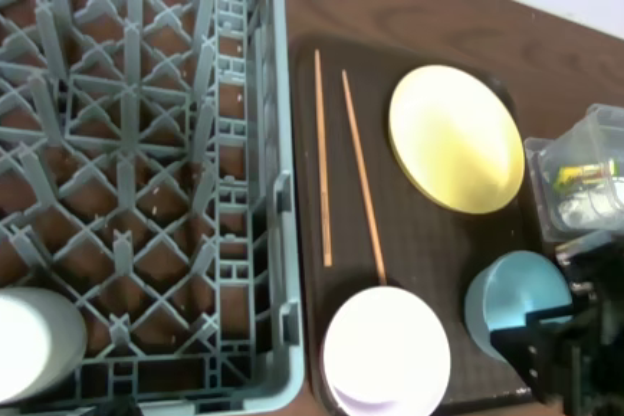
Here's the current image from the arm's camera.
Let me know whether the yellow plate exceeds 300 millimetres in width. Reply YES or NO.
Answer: NO
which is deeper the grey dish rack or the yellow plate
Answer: The yellow plate
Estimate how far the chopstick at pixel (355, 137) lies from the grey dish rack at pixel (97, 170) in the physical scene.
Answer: 245 millimetres
